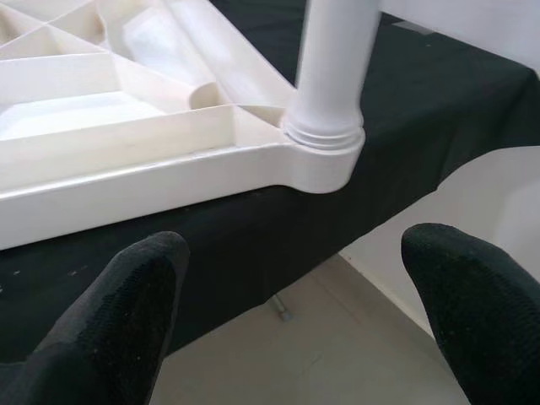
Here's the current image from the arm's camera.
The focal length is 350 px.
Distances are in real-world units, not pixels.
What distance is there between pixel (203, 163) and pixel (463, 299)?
17.5cm.
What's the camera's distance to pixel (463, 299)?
7.6cm.
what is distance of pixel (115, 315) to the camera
6.4cm.
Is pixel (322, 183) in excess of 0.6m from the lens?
No.
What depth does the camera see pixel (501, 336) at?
6.6cm.
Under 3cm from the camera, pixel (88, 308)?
No.
